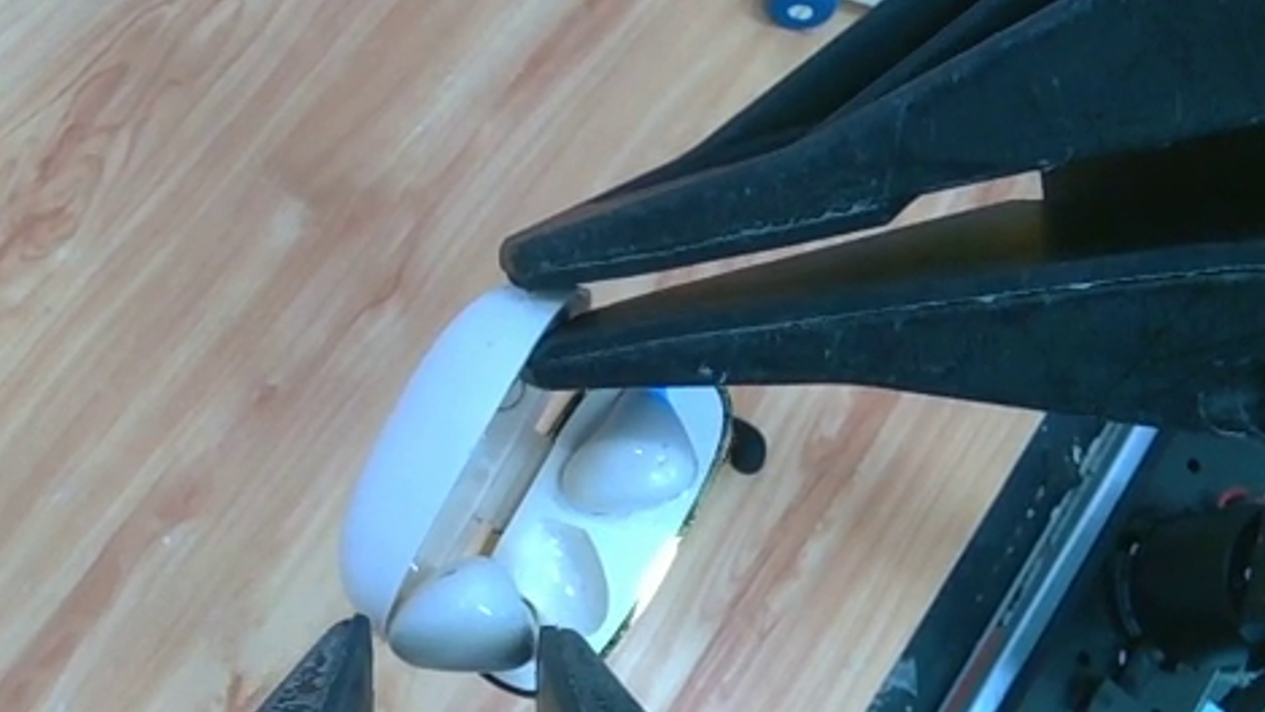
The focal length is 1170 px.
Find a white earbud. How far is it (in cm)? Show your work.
Location: (629, 467)
Endpoints: (563, 487), (683, 427)
Apparent size = √((683 − 563)² + (487 − 427)²) = 134 px
Real size ≈ 1.8 cm
Distance = focal length × real size ÷ apparent size = 1170 × 1.8 ÷ 134 = 15.7 cm
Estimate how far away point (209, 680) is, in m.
0.414
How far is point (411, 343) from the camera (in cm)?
44.1
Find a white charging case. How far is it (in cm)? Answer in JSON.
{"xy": [462, 500], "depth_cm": 14.6}
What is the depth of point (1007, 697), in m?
0.472
